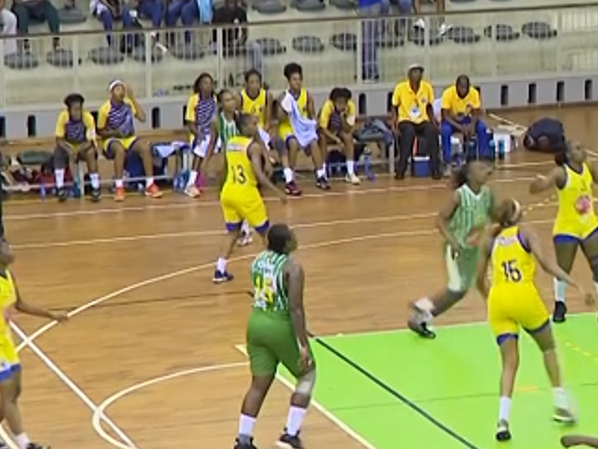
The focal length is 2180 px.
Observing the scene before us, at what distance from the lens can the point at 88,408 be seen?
17081 mm

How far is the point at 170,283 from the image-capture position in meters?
21.1

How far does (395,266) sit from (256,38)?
7679 millimetres

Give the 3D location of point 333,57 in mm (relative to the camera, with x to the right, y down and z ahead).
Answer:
(465, -2251, 29277)

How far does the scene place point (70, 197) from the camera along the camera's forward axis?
2524 cm

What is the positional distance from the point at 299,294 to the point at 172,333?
4354 millimetres

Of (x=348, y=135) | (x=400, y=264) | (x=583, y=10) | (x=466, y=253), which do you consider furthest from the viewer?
(x=583, y=10)

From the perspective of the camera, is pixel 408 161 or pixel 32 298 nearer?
pixel 32 298

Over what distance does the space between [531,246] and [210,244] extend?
7.51 meters

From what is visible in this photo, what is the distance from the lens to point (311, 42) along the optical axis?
1144 inches

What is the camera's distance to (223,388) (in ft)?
57.6

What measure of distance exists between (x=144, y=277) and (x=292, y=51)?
8.24 meters

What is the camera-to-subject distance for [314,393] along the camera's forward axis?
683 inches

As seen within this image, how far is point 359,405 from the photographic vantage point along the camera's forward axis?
17.1 metres

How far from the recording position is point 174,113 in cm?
2840

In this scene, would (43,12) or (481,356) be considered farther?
(43,12)

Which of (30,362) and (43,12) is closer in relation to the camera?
(30,362)

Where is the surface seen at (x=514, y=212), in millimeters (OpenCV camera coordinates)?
(1559, -88, 15713)

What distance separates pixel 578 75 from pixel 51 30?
743cm

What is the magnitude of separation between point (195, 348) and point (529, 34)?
42.0 feet

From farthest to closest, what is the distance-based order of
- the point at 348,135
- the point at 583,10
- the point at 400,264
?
the point at 583,10, the point at 348,135, the point at 400,264

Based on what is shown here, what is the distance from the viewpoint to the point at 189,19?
96.9 feet

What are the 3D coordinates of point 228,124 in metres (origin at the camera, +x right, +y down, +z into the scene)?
(-0.69, -0.98, 21.35)
